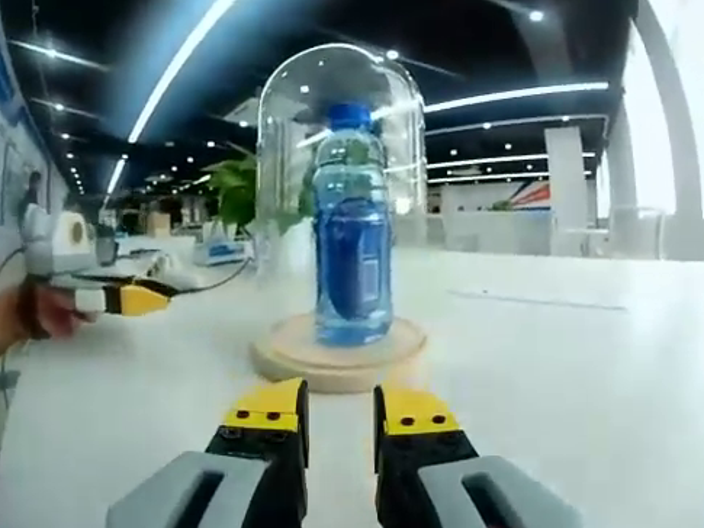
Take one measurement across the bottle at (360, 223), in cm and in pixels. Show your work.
True size: about 6.0 cm
Edges: (315, 225), (389, 223)
Apparent size = sqrt((389 - 315)^2 + (225 - 223)^2) = 74 px
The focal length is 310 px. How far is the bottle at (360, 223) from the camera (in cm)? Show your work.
Distance = focal length * true size / apparent size = 310 * 6.0 / 74 = 25.1 cm
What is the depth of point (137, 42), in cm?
217.2
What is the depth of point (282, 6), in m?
2.228
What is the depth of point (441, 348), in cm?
26.5
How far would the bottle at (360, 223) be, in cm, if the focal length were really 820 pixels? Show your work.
Distance = focal length * true size / apparent size = 820 * 6.0 / 74 = 66.5 cm
